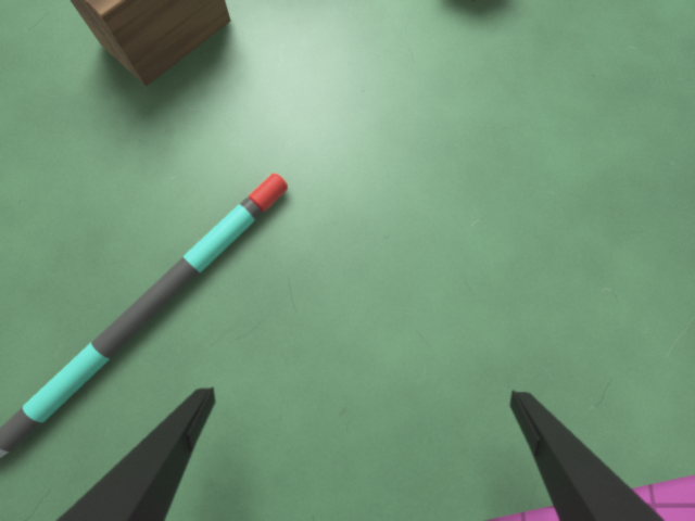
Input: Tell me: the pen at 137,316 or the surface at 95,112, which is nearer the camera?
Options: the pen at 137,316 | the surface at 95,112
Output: the pen at 137,316
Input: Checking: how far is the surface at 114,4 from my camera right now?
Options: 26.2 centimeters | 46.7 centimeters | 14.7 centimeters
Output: 14.7 centimeters
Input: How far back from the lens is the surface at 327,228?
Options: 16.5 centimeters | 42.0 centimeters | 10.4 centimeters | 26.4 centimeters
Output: 16.5 centimeters
